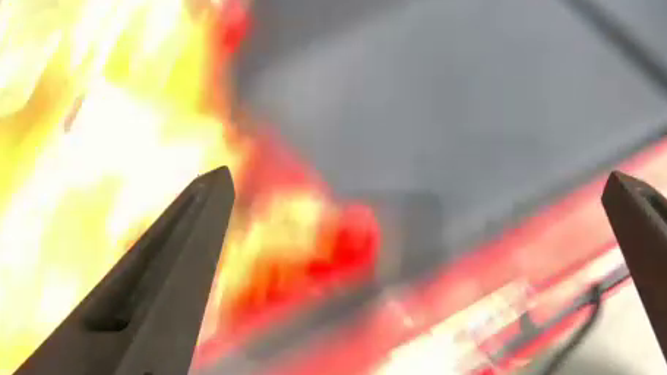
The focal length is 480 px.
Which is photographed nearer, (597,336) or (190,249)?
(190,249)

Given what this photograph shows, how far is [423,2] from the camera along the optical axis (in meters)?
0.27

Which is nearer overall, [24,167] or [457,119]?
[24,167]

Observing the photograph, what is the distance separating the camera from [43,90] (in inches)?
6.70

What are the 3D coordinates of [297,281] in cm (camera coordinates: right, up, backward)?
(-1.4, -3.9, -20.1)

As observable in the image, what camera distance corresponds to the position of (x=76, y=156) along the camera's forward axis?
0.557ft

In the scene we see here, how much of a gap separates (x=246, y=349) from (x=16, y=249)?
3.40 inches

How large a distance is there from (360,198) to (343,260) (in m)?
0.03

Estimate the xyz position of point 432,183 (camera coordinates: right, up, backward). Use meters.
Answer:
(0.045, 0.001, -0.216)

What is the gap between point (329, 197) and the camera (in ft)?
0.72

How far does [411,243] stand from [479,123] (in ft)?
0.23

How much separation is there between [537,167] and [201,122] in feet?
0.47

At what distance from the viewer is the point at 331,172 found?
0.23 metres

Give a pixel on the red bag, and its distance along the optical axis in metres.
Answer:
(50, 156), 0.170 metres

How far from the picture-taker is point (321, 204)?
195 mm

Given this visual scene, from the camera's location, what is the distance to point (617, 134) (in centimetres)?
21.4

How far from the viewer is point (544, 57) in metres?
0.24
